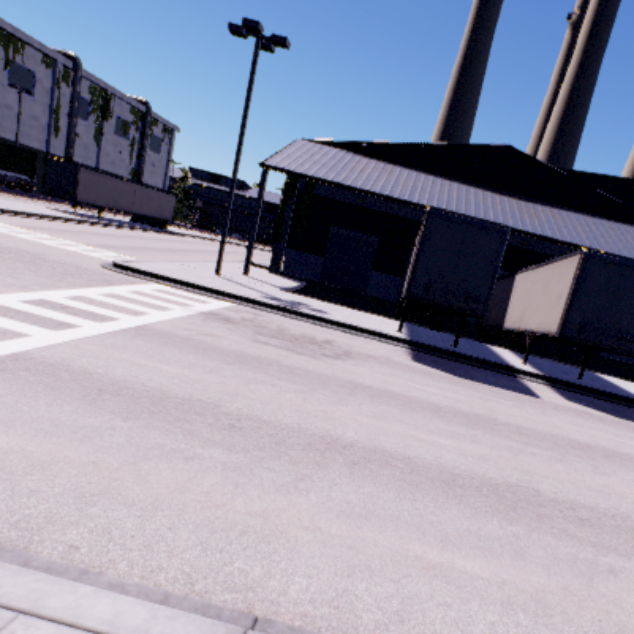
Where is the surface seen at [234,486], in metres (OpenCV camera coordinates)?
(-0.88, 1.85, 5.41)

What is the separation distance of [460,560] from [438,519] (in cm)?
79

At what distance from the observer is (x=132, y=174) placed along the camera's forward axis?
86531 millimetres

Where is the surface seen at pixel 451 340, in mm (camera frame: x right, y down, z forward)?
(5664, 1035, 20742)

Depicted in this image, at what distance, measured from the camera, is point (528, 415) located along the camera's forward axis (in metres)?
11.8

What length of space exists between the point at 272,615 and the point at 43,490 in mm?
2464

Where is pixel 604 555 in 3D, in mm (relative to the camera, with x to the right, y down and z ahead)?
(3463, 2860, 5456)

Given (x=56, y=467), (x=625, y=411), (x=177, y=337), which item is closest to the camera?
(x=56, y=467)

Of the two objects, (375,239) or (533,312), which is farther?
(375,239)

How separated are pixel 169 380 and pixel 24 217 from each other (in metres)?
28.1

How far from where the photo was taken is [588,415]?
1348 centimetres

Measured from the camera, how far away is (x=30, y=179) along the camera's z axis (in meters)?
54.4

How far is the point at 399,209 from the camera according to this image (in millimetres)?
31066

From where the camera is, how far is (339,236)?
32.1 metres

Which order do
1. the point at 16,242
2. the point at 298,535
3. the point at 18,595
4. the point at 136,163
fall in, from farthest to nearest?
the point at 136,163 > the point at 16,242 > the point at 298,535 > the point at 18,595

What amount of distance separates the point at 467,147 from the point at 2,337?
2728 cm

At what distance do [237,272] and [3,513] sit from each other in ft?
77.6

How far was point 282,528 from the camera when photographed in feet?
15.6

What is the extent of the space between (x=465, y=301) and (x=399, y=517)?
36.6ft

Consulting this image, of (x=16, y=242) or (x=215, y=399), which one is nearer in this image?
(x=215, y=399)

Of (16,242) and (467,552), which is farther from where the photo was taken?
(16,242)

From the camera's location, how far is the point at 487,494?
6.57 metres

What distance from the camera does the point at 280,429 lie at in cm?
737
